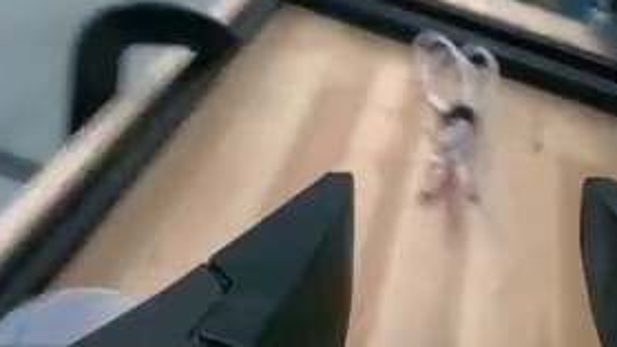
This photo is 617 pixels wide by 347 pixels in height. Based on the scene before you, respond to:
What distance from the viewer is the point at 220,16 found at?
0.541 metres

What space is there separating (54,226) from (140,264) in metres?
0.042

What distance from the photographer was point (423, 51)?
0.588 metres

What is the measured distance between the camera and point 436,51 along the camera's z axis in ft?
1.925

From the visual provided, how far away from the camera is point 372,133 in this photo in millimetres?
486

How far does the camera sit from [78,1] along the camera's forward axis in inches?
89.29

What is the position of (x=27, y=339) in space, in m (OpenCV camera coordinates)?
(-0.081, 0.047, 0.227)

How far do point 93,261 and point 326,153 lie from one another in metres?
0.160

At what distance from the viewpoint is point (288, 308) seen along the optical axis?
70mm

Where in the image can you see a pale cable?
(450,124)

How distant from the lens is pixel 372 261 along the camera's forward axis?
391 millimetres

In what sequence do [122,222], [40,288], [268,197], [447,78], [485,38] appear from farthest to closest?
[485,38]
[447,78]
[268,197]
[122,222]
[40,288]

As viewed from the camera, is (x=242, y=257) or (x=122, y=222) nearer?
(x=242, y=257)

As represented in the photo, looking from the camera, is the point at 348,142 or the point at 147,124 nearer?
the point at 147,124

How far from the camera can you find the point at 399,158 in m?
0.472

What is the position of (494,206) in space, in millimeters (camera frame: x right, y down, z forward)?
(120, 21, 453)

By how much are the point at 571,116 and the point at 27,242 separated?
0.421 m

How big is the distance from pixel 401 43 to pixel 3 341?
44.5cm
